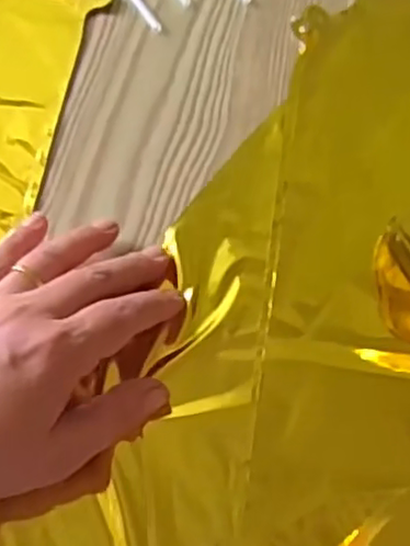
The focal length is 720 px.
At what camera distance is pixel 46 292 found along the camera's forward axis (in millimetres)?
304

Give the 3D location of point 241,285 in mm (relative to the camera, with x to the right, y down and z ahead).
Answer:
(18, 7, 358)

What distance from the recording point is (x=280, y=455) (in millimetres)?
313

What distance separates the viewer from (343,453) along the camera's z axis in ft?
1.029

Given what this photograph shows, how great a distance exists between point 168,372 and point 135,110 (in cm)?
15.7

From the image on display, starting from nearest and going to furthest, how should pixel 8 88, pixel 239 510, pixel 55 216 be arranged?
pixel 239 510 → pixel 55 216 → pixel 8 88

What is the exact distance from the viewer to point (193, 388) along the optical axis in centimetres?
33.6

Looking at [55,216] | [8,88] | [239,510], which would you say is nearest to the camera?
[239,510]

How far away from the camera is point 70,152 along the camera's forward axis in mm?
397

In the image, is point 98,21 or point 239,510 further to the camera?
point 98,21

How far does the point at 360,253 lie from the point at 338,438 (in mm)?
103

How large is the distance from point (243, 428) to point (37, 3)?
0.921ft

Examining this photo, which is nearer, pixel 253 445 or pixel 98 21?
pixel 253 445

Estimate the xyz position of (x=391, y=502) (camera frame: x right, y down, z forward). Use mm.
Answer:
(82, 101, 304)

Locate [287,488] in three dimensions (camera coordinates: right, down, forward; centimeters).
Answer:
(3.6, 9.5, 30.6)

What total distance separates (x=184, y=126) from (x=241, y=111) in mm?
33

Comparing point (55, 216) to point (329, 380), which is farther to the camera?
point (55, 216)

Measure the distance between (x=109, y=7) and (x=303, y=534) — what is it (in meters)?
0.322

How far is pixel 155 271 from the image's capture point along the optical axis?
1.151 feet

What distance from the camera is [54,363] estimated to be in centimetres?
28.2

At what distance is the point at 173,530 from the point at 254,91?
0.810 feet

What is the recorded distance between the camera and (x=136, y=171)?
0.393 m

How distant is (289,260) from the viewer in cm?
36.4
